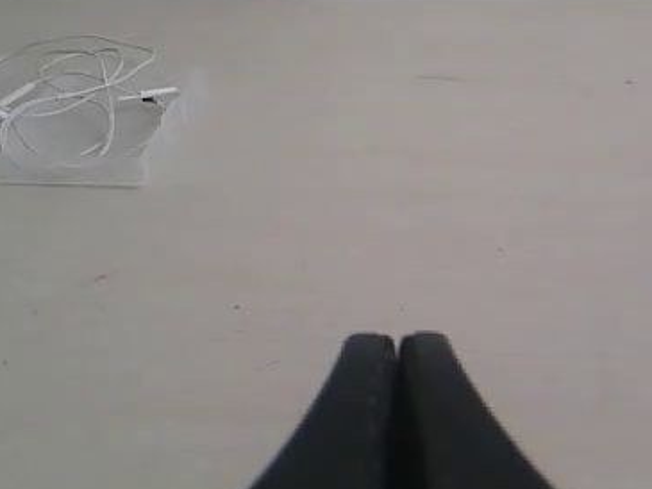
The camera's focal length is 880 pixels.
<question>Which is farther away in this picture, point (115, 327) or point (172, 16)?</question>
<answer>Point (172, 16) is more distant.</answer>
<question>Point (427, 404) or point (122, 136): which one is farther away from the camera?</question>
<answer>The more distant is point (122, 136).</answer>
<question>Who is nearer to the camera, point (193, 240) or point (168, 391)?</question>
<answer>Pretty sure it's point (168, 391).</answer>
